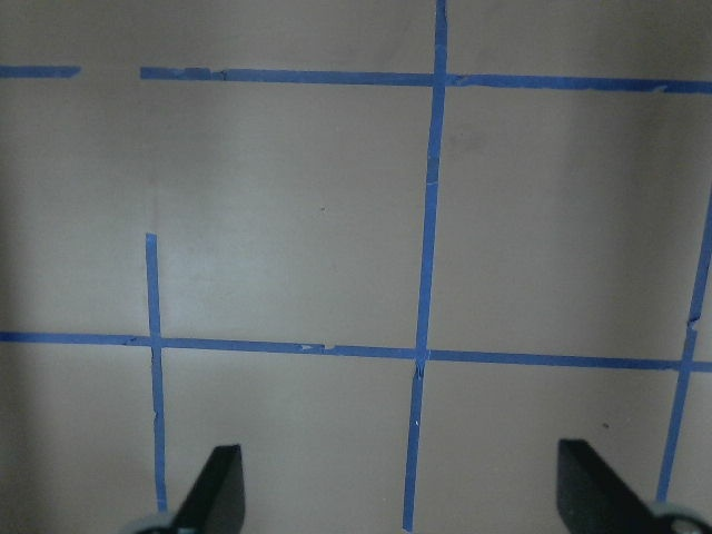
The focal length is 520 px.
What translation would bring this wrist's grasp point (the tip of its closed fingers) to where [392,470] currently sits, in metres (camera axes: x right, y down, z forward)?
(0.021, 0.138, 0.337)

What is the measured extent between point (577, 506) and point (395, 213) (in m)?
0.334

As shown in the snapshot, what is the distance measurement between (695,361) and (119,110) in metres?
0.551

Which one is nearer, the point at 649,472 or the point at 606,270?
the point at 606,270

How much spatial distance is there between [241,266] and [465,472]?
0.287 metres

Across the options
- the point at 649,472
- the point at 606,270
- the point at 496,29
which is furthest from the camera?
the point at 649,472

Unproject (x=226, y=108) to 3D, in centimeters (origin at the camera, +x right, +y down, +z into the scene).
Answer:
(-11.1, -13.3, 43.5)

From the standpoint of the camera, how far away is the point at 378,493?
503 mm

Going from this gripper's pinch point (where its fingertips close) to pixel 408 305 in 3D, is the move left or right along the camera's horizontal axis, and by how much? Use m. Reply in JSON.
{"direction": "right", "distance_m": 0.033}

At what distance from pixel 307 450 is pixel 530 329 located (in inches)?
9.34

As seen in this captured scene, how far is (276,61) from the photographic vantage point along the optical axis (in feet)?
1.396

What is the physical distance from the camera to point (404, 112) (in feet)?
1.409

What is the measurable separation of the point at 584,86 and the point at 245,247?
1.031 feet

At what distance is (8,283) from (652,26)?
1.957 ft

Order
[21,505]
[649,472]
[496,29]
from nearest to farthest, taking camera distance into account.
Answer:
[496,29]
[649,472]
[21,505]

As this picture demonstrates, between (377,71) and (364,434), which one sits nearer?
(377,71)

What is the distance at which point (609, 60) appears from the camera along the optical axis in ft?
1.358

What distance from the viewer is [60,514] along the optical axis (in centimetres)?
52.3

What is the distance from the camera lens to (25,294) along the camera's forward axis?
47.7 cm

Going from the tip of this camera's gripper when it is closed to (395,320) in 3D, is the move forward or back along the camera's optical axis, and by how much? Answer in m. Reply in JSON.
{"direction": "forward", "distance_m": 0.306}

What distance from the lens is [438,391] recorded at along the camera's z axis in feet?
1.570

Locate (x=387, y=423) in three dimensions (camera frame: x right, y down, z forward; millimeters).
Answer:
(28, 147, 487)

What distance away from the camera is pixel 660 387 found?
469mm

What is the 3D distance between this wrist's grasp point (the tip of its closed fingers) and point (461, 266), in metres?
0.310

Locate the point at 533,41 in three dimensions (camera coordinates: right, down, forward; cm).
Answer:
(14.0, -18.1, 41.4)

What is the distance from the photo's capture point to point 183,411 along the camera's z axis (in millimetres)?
494
